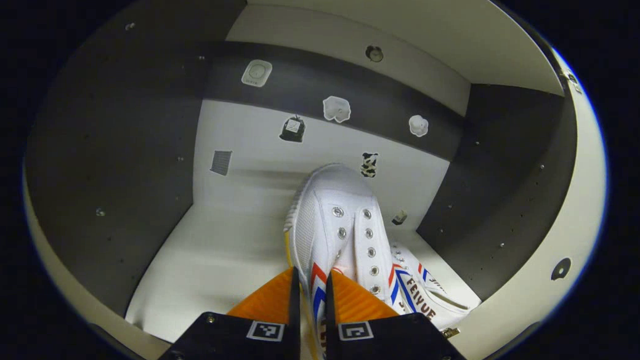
Operator: Determine whether pixel (184, 221) is positioned at a distance of less than 10 cm from the camera. (yes/no)
Robot: No.
Operator: Can you see the white shoe? (yes/no)
Robot: Yes.
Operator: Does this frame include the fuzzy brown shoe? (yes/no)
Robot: No.
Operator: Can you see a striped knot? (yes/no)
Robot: No.
